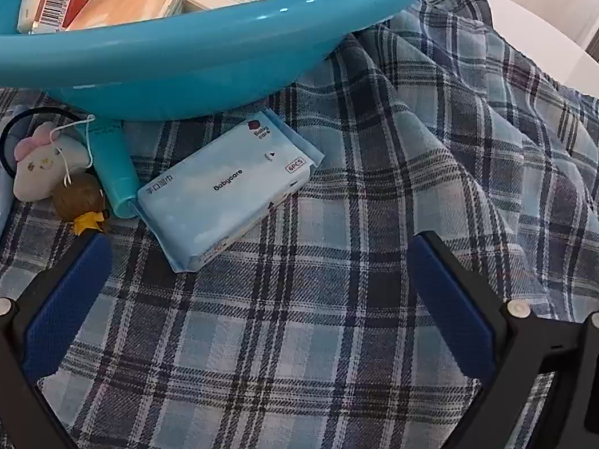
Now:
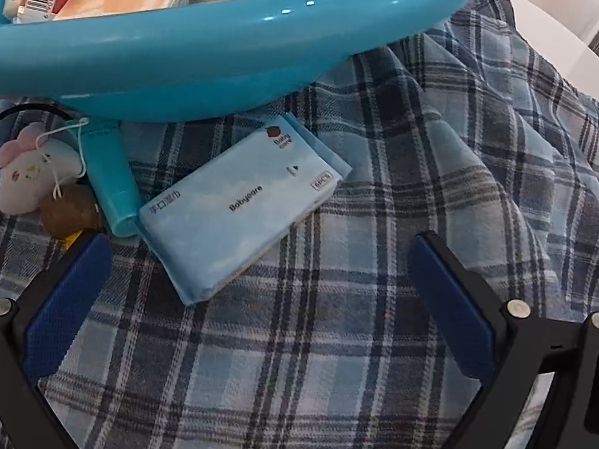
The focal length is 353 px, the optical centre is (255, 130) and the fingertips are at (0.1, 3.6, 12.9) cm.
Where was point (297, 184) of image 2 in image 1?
[273, 168]
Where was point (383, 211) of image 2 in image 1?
[355, 194]
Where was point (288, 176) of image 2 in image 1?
[265, 162]
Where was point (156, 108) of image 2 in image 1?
[153, 106]
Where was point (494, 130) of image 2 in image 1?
[461, 119]
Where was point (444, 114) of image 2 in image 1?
[414, 107]
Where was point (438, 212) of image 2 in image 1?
[405, 193]
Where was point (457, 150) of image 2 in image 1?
[421, 136]
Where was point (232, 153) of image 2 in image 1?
[218, 143]
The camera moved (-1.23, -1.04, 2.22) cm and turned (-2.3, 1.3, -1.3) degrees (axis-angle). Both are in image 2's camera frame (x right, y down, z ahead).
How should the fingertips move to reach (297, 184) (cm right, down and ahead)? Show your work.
In image 1: (273, 168)
Lens distortion: small
Corrected for the turn = (273, 168) rotated by (2.3, -1.3, 1.3) degrees = (264, 154)
Shift in x = 264 - 297 = -33 px
Pixels from centre = 264 - 255 = 9 px
Depth = (focal length * move right - pixels from centre * move ahead) / shift = (353 * (-1.23) - 9 * 2.22) / (-33) = (-434.19 - 19.98) / (-33) = -454.17 / (-33) = 13.8 cm
Right of the camera = (x - centre x) * depth / focal length = (297 - 255) * 13.8 / 353 = 1.6 cm
Down from the camera = (y - centre y) * depth / focal length = (184 - 130) * 13.8 / 353 = 2.1 cm
From the fingertips = (right, down, depth) - fingertips = (1.6, 2.1, 13.8) - (0.1, 3.6, 12.9) = (1.5, -1.5, 0.9) cm
Is that point where the fingertips would close? maybe
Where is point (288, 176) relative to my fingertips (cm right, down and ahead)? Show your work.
In image 1: (265, 162)
Lens distortion: small
Corrected for the turn = (265, 162) rotated by (2.3, -1.3, 1.3) degrees = (256, 148)
Shift in x = 256 - 288 = -32 px
Pixels from centre = 256 - 255 = 1 px
Depth = (focal length * move right - pixels from centre * move ahead) / shift = (353 * (-1.23) - 1 * 2.22) / (-32) = (-434.19 - 2.22) / (-32) = -436.41 / (-32) = 13.6 cm
Right of the camera = (x - centre x) * depth / focal length = (288 - 255) * 13.6 / 353 = 1.3 cm
Down from the camera = (y - centre y) * depth / focal length = (176 - 130) * 13.6 / 353 = 1.8 cm
From the fingertips = (right, down, depth) - fingertips = (1.3, 1.8, 13.6) - (0.1, 3.6, 12.9) = (1.2, -1.8, 0.7) cm
Is that point where the fingertips would close? maybe
